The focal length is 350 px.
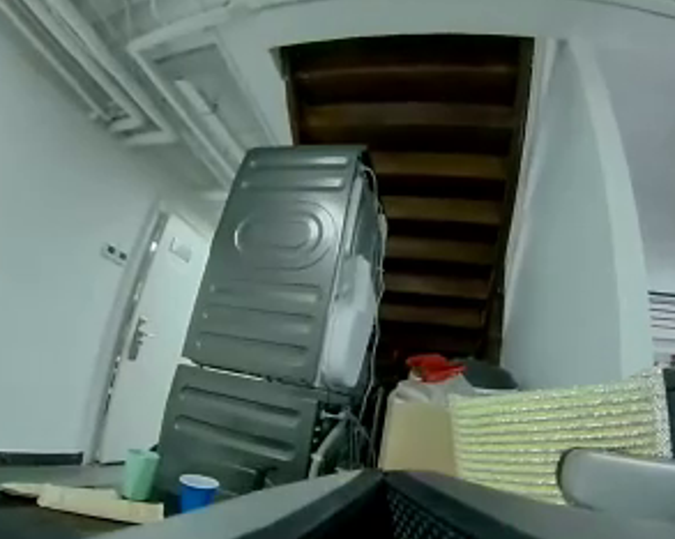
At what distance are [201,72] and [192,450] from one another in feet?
6.438

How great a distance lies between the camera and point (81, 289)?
2.050 m

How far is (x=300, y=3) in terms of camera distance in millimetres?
1312

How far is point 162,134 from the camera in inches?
85.72

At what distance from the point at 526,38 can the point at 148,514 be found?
2058mm

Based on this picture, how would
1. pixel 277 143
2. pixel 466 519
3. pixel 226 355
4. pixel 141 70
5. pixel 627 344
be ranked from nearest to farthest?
1. pixel 466 519
2. pixel 627 344
3. pixel 226 355
4. pixel 141 70
5. pixel 277 143

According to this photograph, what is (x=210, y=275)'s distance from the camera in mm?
1126

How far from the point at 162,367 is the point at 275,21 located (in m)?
2.551

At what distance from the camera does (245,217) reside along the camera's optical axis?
3.879 feet

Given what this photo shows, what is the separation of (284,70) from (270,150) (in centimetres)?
71.8

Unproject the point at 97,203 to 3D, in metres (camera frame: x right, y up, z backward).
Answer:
(-1.608, 0.459, -2.128)

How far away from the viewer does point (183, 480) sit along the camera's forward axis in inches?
21.50

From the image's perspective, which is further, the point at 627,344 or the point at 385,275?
the point at 385,275

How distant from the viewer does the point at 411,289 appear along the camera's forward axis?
90.72 inches

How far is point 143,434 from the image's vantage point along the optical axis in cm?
242.4

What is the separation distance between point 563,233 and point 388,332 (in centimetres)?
161.2

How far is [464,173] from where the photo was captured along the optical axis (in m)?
1.769

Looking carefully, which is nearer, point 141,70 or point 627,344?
point 627,344

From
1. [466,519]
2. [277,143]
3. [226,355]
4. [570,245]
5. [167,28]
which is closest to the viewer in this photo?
[466,519]

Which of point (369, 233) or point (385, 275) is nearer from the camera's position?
point (369, 233)

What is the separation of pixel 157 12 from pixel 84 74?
23.40 inches

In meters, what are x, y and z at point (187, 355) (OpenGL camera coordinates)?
(-0.474, -0.264, -1.037)

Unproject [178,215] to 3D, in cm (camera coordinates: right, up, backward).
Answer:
(-135.1, 47.0, -286.5)
